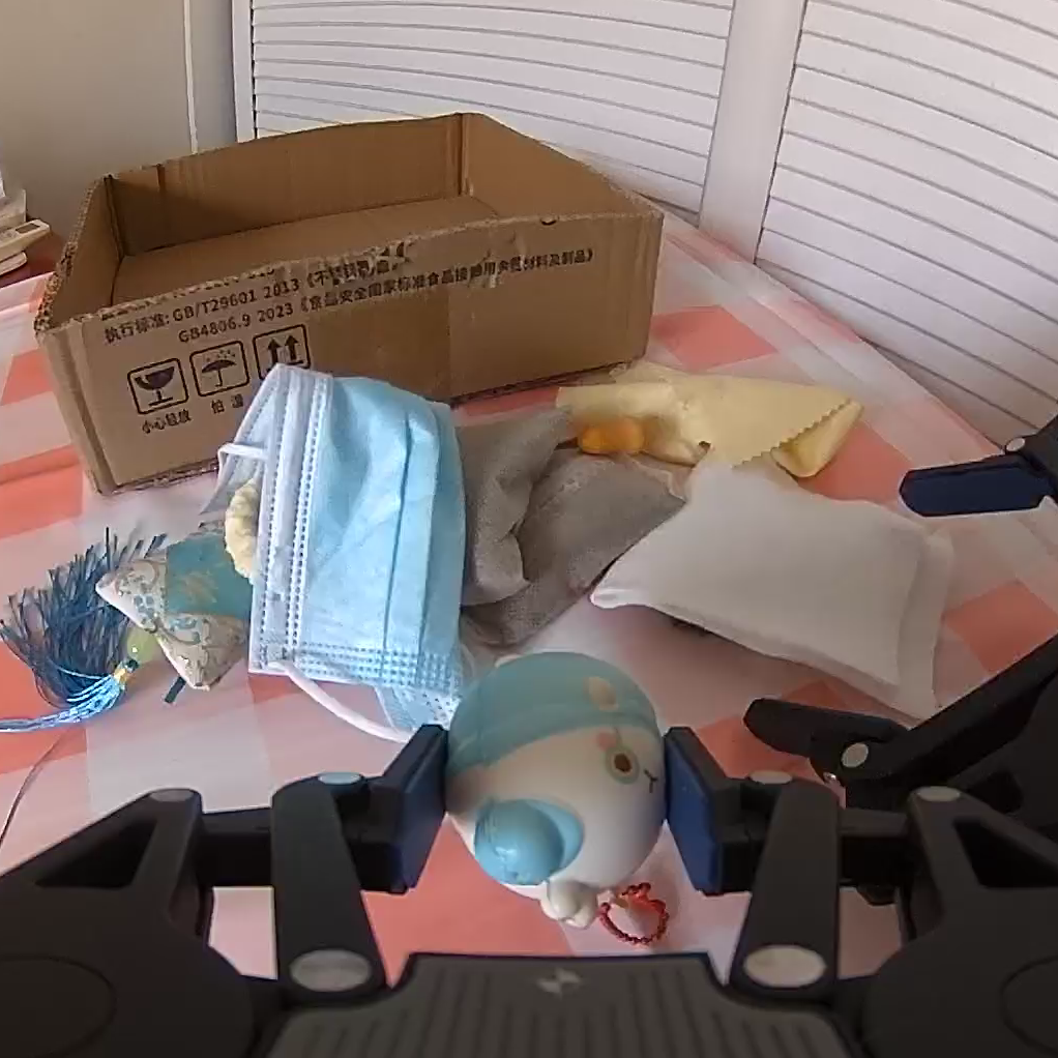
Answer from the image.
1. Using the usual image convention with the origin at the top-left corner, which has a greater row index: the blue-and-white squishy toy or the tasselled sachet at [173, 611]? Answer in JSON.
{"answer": "the blue-and-white squishy toy"}
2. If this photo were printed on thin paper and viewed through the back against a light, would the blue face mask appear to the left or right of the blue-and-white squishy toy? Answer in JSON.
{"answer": "right"}
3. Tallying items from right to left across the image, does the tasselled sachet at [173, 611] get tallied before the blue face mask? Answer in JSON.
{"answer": "no"}
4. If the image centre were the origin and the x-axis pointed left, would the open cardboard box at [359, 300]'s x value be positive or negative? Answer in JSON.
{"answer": "positive"}
